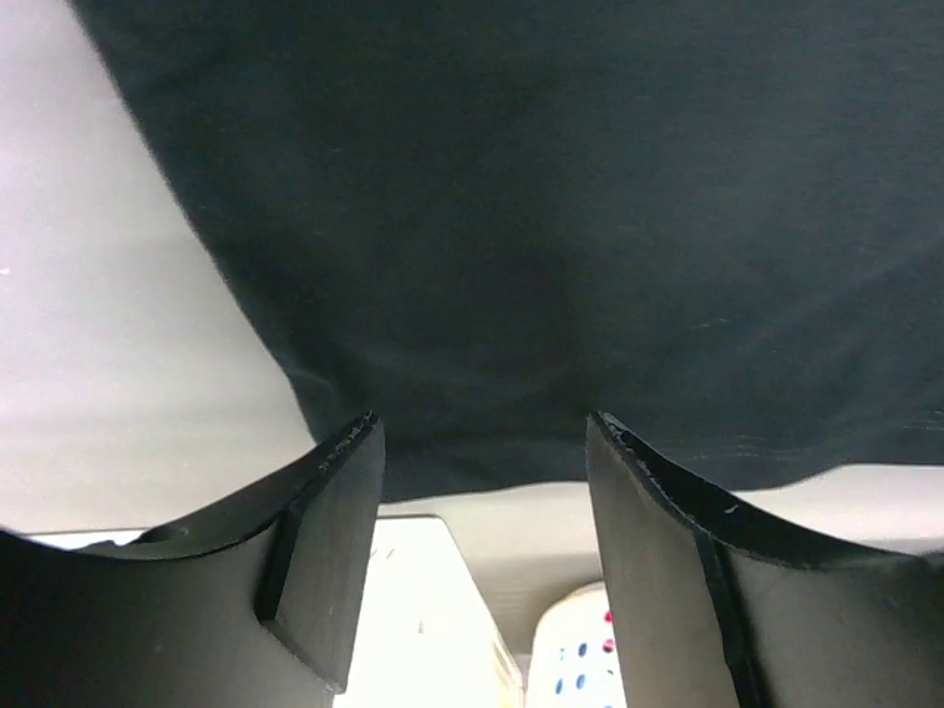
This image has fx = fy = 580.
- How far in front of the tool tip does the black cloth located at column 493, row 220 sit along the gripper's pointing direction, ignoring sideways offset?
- 1 cm
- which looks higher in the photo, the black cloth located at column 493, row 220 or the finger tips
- the black cloth located at column 493, row 220
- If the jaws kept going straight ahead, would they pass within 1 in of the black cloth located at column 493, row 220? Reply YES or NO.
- NO
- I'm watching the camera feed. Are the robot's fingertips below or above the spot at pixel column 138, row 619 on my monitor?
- above
